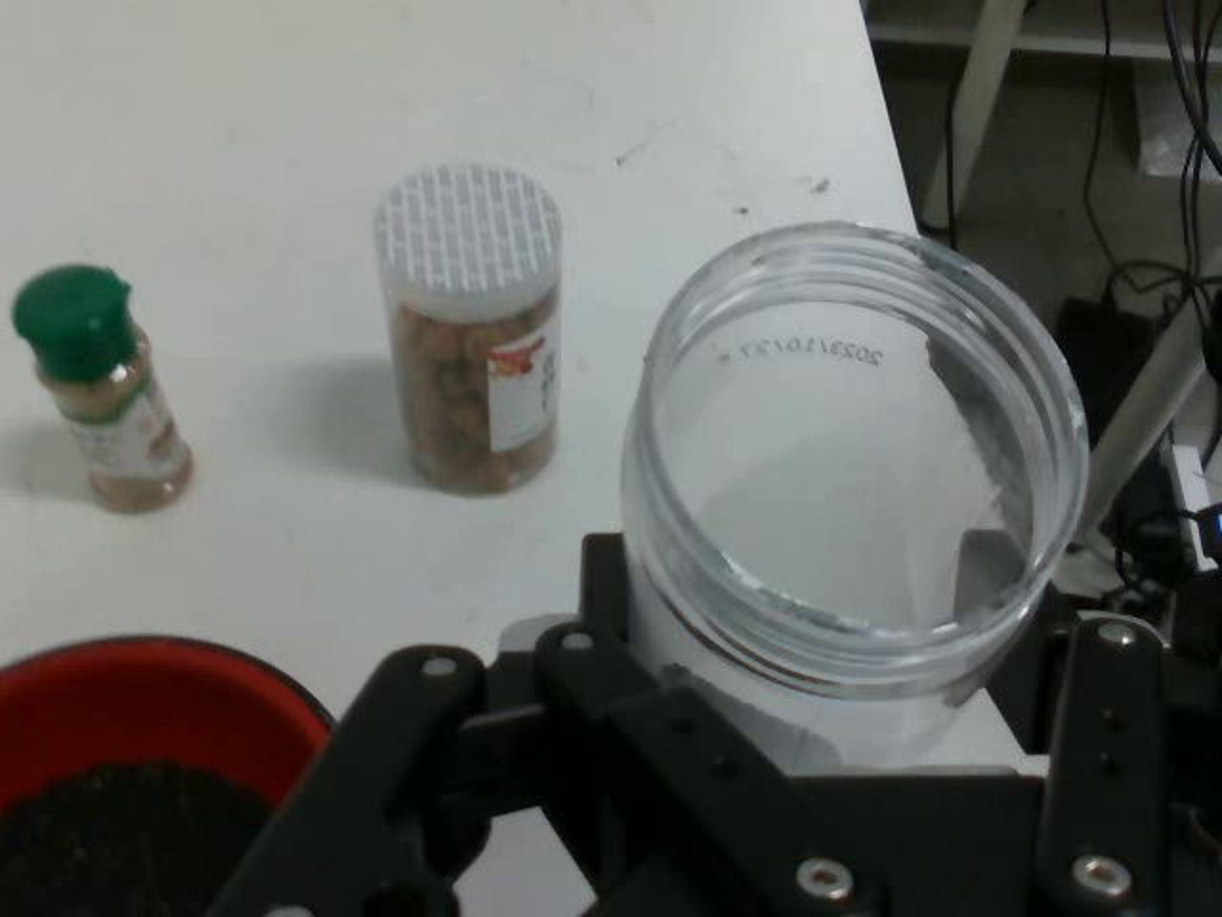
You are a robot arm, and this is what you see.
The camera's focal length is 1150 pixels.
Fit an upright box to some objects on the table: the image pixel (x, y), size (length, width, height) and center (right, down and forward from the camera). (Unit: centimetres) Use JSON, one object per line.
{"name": "plastic jar of nuts", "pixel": [468, 255], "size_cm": [5.8, 5.7, 11.8], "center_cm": [-5.0, -4.1, 43.2]}
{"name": "green-capped spice bottle", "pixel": [90, 354], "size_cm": [3.4, 3.1, 10.0], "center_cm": [-17.8, -2.0, 42.0]}

